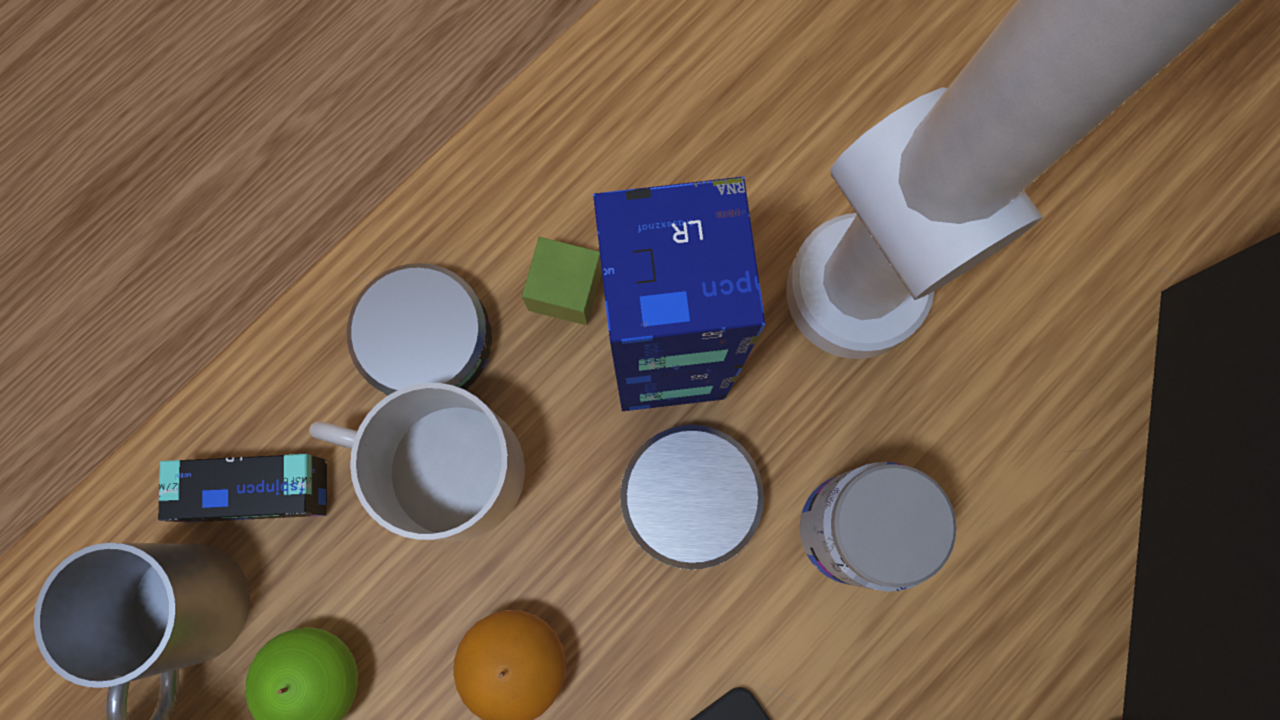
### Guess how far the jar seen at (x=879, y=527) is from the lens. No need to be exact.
53 centimeters

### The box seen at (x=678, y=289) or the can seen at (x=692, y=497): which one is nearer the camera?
The box

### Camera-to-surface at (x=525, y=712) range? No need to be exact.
58 centimeters

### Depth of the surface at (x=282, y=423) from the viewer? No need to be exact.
66 centimeters

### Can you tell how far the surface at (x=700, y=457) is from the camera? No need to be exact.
62 centimeters

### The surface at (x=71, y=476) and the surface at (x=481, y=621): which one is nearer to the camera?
The surface at (x=481, y=621)

